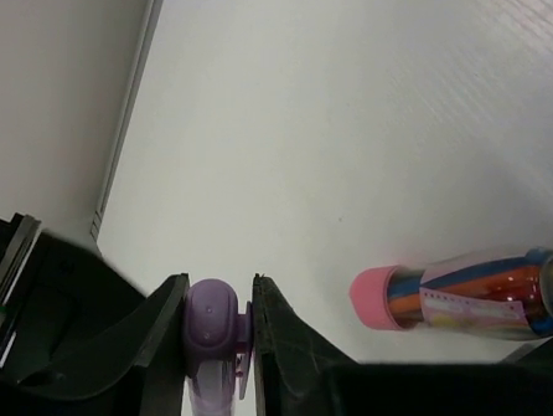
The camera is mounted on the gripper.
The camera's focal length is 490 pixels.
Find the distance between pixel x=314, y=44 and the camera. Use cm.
About 36.6 centimeters.
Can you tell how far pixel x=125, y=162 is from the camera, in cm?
Pixel x=125, y=162 sits about 65.9 centimeters away.
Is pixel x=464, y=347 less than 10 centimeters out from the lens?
nope
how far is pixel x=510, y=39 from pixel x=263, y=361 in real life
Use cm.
24.7 centimeters
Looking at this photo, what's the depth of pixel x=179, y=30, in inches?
Pixel x=179, y=30 sits about 19.7 inches away.
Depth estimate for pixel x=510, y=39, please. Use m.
It's about 0.264 meters away.
